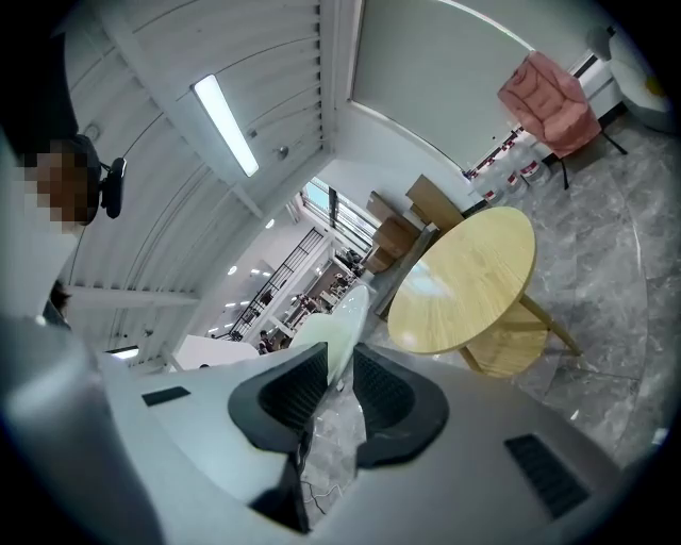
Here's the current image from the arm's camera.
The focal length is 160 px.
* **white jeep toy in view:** N
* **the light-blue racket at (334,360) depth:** not found
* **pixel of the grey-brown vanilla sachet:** can't see any grey-brown vanilla sachet
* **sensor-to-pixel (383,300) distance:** 2.50 m
